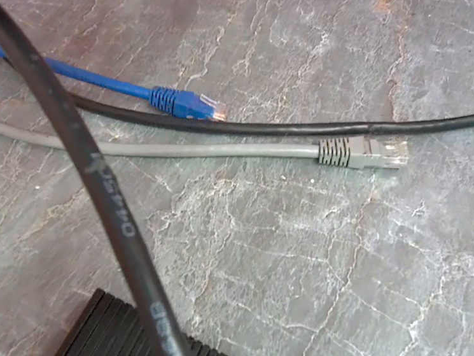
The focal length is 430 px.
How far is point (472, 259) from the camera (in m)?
0.191
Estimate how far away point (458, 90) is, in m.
0.243
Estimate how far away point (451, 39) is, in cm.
26.5
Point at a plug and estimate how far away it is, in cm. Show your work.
Location: (177, 102)
Edge pixels: (149, 98), (226, 111)
Span in the image = sqrt((226 - 149)^2 + (111 - 98)^2) = 78 px
Actual span ≈ 4.3 cm
Depth = focal length * actual span / span in the image = 430 * 4.3 / 78 = 23.7 cm
